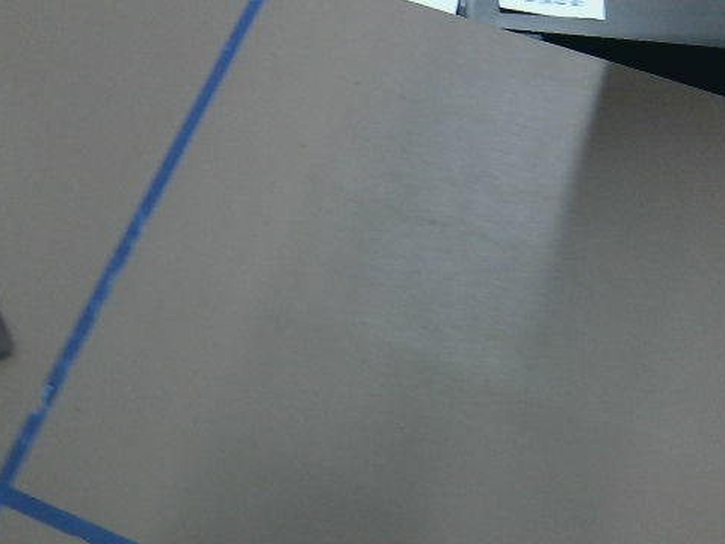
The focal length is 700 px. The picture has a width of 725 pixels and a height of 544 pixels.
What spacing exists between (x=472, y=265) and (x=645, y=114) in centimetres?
16.2

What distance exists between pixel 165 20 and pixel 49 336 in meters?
0.24

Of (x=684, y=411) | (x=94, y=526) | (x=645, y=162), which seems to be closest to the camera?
(x=94, y=526)

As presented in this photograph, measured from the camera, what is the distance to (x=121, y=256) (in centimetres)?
42.5

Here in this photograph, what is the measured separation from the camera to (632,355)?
41.7 centimetres

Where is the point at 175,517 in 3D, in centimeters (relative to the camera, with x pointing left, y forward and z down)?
(10.1, 37.4, 13.4)

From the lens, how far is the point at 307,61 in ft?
1.57

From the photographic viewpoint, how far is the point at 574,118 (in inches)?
18.55

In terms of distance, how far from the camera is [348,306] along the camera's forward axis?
0.42m

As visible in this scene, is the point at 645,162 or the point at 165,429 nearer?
the point at 165,429

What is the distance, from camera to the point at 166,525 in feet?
1.22

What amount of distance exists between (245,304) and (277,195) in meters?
0.07

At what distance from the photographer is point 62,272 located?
420 millimetres

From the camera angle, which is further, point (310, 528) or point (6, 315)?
point (6, 315)

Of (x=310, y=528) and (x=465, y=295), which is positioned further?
(x=465, y=295)

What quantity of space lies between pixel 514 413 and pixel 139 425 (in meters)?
0.21

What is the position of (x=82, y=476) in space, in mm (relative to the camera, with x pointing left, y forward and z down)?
(155, 379, 114)

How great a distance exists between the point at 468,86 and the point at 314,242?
0.15 metres

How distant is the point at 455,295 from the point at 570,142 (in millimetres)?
132

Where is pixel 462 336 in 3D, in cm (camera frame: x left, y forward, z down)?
(-5.9, 41.7, 3.8)

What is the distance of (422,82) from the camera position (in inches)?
18.79

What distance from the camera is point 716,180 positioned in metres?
0.46

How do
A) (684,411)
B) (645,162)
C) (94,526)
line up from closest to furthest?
(94,526)
(684,411)
(645,162)
